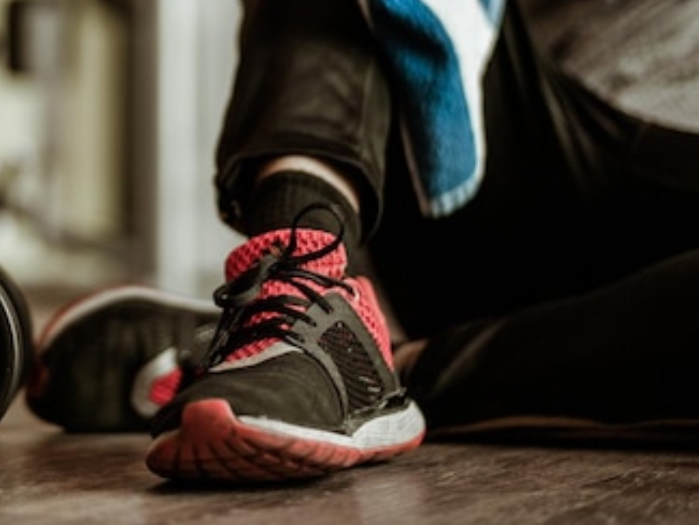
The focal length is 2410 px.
[INFO] lens-to-black ankle sock seen at (297, 205) distance: 1.6m.
[INFO] depth at the black sneaker seen at (289, 373): 1.5m.
[INFO] the surface at (596, 254) depth estimate: 1.9m.
[INFO] range the black ankle sock seen at (297, 205) to the black sneaker seen at (289, 373): 0.2m.
[INFO] the surface at (502, 72) camera range: 1.8m.
[INFO] the surface at (439, 76) depth (from camera): 1.7m.
[INFO] camera range to the surface at (528, 379): 1.8m.
